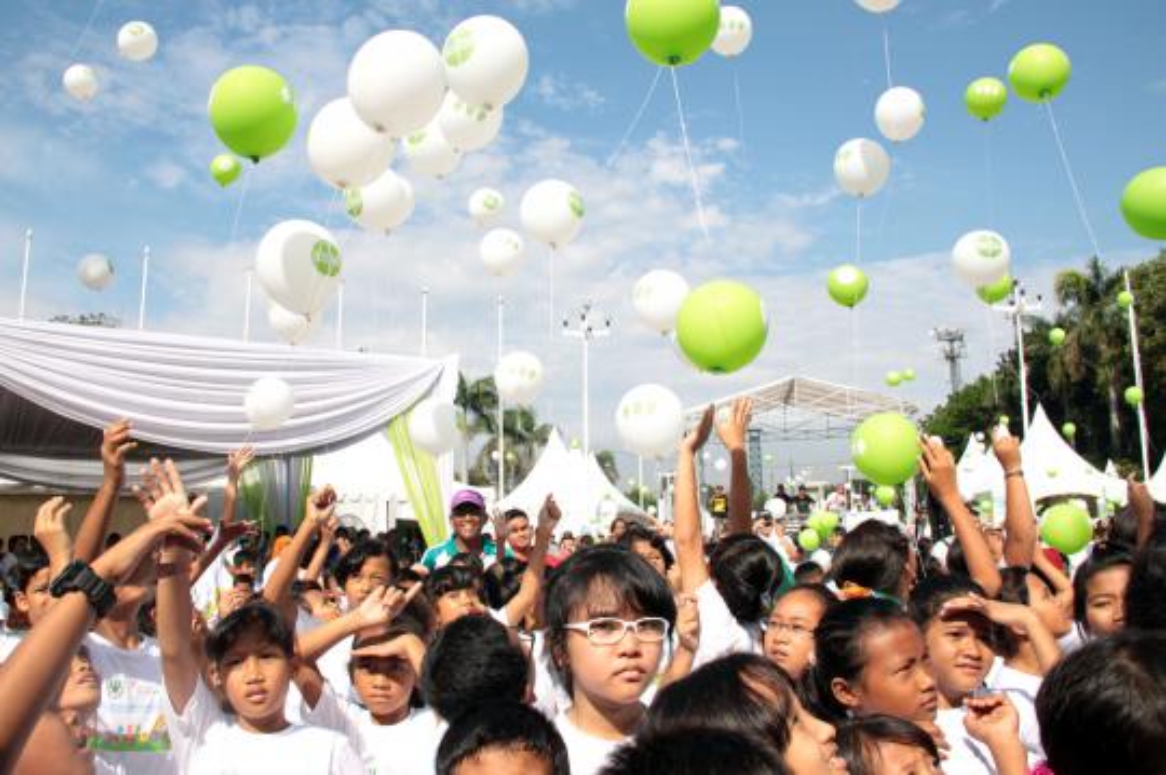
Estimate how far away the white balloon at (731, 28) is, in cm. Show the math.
Edges: (740, 7), (727, 57)
Physical size ≈ 37.6 cm
Size in the image = √((740 − 727)² + (57 − 7)²) = 52 px
Focal length ≈ 930 px
Depth = focal length × physical size / size in the image = 930 × 37.6 / 52 = 672.5 cm
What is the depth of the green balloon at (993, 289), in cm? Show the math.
Edges: (977, 295), (1014, 281)
Physical size ≈ 31.1 cm
Size in the image = √((1014 − 977)² + (295 − 281)²) = 40 px
Depth = focal length × physical size / size in the image = 930 × 31.1 / 40 = 723.1 cm
